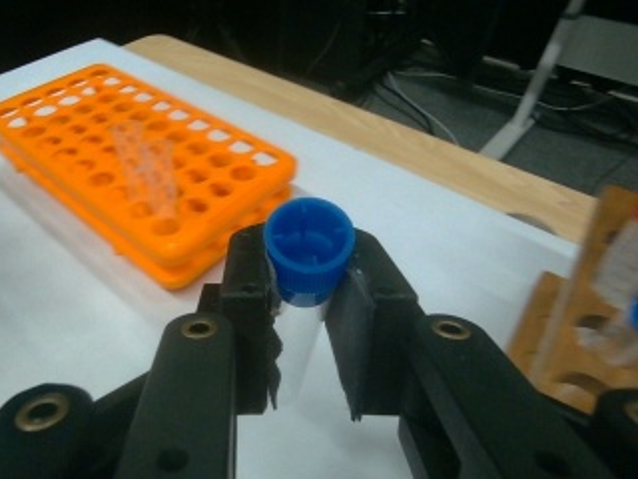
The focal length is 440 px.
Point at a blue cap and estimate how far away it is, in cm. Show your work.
Pixel: (308, 248)
Endpoints: (295, 200), (330, 292)
Size in pixels = √((330 - 295)² + (292 - 200)²) = 98 px
Physical size ≈ 1.9 cm
Distance from the camera = focal length × physical size / size in pixels = 440 × 1.9 / 98 = 8.5 cm
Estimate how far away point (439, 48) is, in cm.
175.8
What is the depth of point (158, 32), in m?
1.46
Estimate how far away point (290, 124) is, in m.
0.42
